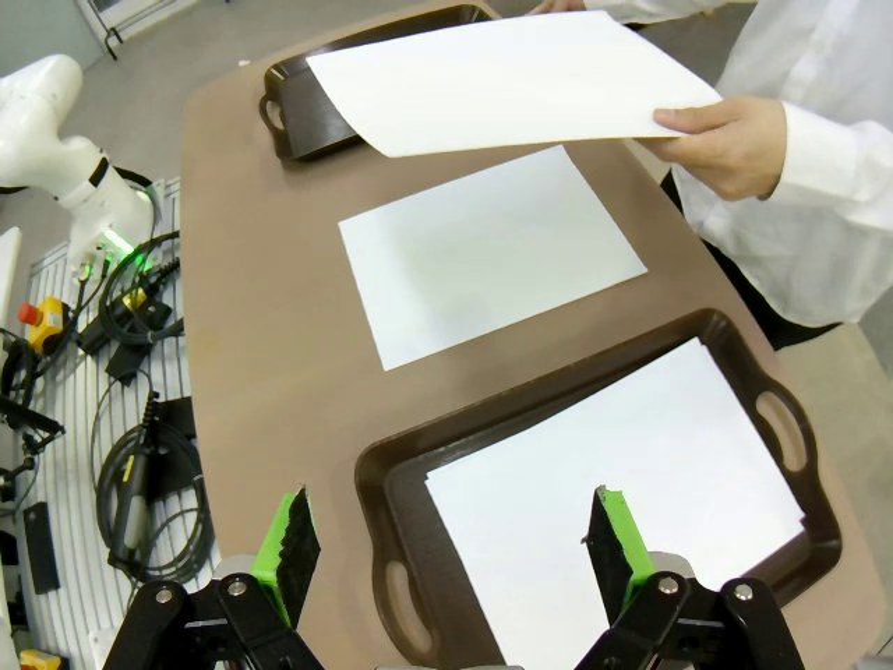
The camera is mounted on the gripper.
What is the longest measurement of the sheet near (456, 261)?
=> 0.293 meters.
